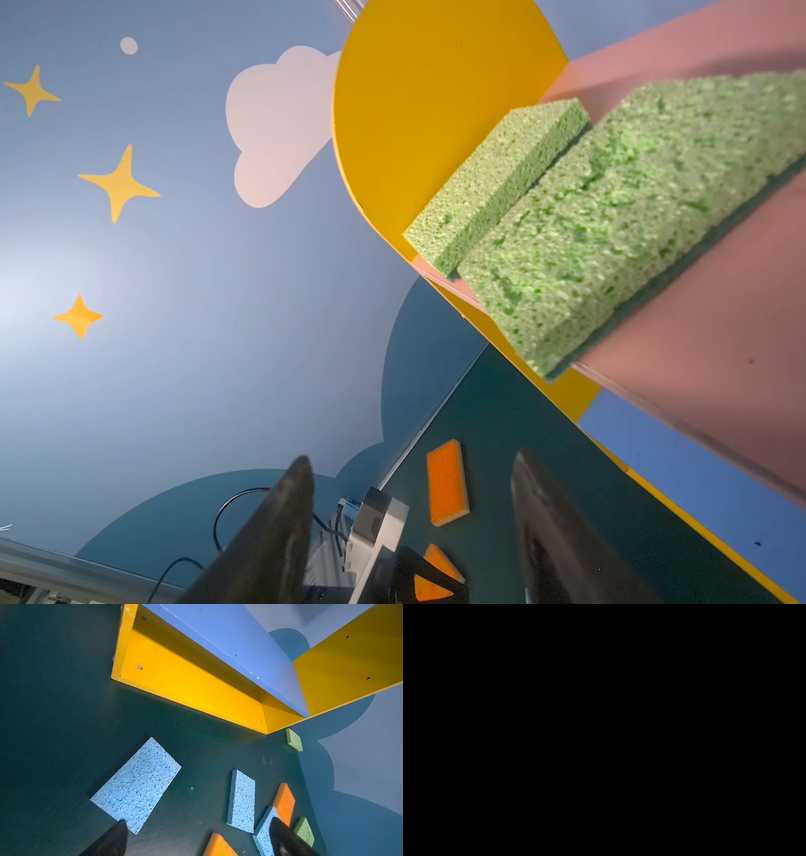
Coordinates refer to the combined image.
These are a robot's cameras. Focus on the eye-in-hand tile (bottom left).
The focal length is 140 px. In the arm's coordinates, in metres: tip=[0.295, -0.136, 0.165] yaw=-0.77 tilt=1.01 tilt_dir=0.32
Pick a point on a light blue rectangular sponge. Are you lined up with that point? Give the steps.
Light blue rectangular sponge: at (136, 784)
Spot straight below the gripper: (138, 814)
Error right in the image ≈ -0.008 m
Error up in the image ≈ 0.037 m
Image right, in the arm's axes = (cos(yaw), sin(yaw)) = (cos(-0.77), sin(-0.77)) = (0.718, -0.696)
Image up, in the arm's axes = (-sin(yaw), cos(yaw)) = (0.696, 0.718)
Move = error right · image right + error up · image up = -0.008 · (0.718, -0.696) + 0.037 · (0.696, 0.718) = (0.020, 0.032) m
Target = tip + move = (0.295, -0.136) + (0.020, 0.032) = (0.315, -0.104) m
Distance to move = √(0.020² + 0.032²) = 0.038 m
Lined up (within 0.02 m)? 0.038 ≥ 0.02, so no
